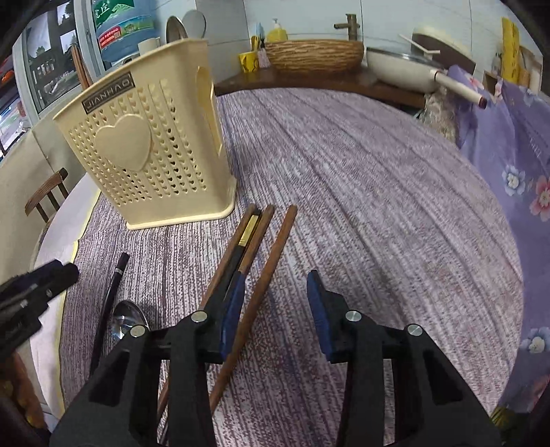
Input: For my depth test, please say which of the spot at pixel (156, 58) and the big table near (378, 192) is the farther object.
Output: big table near (378, 192)
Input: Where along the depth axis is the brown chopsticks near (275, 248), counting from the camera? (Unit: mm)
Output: 163
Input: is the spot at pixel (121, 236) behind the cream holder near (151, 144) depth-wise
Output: yes
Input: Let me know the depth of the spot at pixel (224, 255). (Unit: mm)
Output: 161
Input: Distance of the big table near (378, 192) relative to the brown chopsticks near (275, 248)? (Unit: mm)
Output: 121
